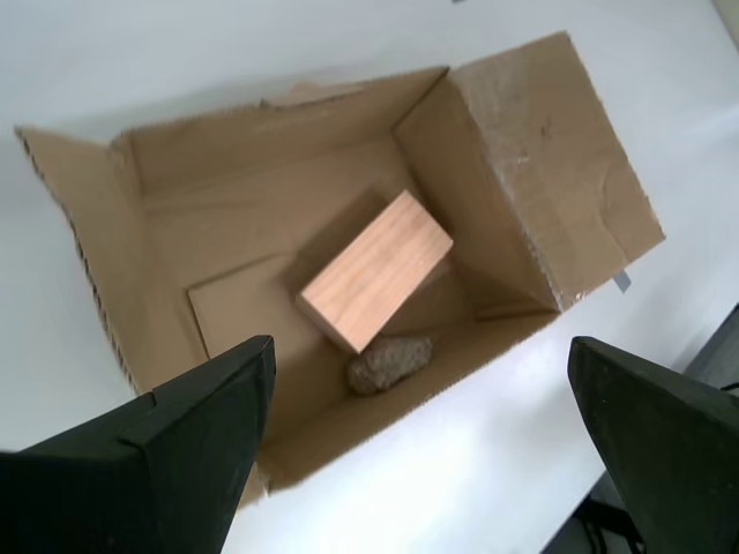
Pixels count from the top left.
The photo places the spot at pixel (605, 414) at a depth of 3.6 inches.
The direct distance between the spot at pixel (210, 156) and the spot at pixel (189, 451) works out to 10.4 inches.
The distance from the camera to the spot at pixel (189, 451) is 2.8 inches.
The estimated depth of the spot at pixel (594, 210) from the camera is 12.1 inches.
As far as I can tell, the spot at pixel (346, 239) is 14.8 inches from the camera.
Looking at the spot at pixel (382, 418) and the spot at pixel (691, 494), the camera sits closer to the spot at pixel (691, 494).
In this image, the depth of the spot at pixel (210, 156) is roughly 11.7 inches.
